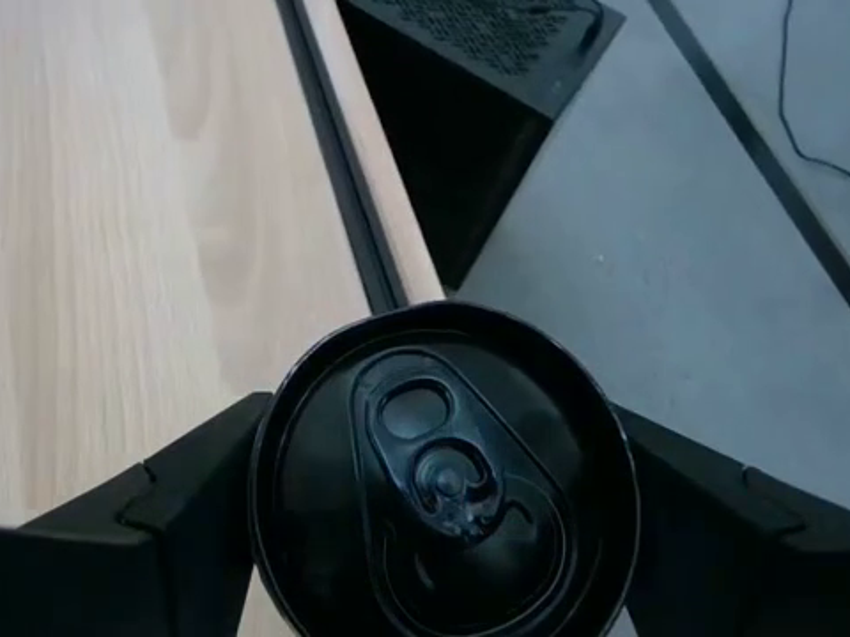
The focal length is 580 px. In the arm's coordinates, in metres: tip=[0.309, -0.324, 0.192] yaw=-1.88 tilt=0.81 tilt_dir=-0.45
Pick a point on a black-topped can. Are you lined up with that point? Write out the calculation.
Black-topped can: at (445, 475)
Where the gripper would land, going straight down: (426, 418)
Gap right in the image ≈ -0.002 m
Gap up in the image ≈ -0.014 m
Image right, in the arm's axes = (cos(yaw), sin(yaw)) = (cos(-1.88), sin(-1.88)) = (-0.304, -0.953)
Image up, in the arm's axes = (-sin(yaw), cos(yaw)) = (0.953, -0.304)
Move = gap right × image right + gap up × image up = -0.002 × (-0.304, -0.953) + (-0.014) × (0.953, -0.304) = (-0.013, 0.006) m
Target = tip + move = (0.309, -0.324) + (-0.013, 0.006) = (0.296, -0.318) m
Length of the move = √((-0.013)² + 0.006²) = 0.014 m
Lined up (within 0.02 m)? 0.014 < 0.02, so yes
